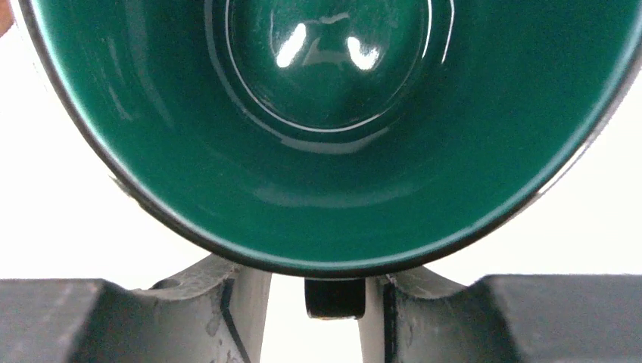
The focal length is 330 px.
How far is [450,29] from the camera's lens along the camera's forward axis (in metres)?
0.11

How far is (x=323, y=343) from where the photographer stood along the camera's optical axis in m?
0.20

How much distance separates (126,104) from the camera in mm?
64

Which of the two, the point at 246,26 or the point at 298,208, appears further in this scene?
the point at 246,26

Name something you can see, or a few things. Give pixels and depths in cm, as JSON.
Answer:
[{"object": "green bowl", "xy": [325, 113], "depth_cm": 12.8}]

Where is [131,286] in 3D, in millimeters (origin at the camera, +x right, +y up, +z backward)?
(-106, -58, -185)

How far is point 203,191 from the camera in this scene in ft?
0.23

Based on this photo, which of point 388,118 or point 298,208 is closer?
point 298,208

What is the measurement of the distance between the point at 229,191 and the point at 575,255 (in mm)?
187

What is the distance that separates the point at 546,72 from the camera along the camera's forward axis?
65mm

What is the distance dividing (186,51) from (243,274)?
6.6 cm

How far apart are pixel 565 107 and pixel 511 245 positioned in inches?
5.25

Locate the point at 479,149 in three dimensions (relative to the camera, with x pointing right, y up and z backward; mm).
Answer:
(36, 8, -73)

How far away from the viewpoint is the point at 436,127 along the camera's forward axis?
0.09m

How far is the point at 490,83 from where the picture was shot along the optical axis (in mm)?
81

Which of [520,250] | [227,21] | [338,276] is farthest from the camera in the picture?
[520,250]

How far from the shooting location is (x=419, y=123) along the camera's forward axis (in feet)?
0.34

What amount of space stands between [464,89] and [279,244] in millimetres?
67
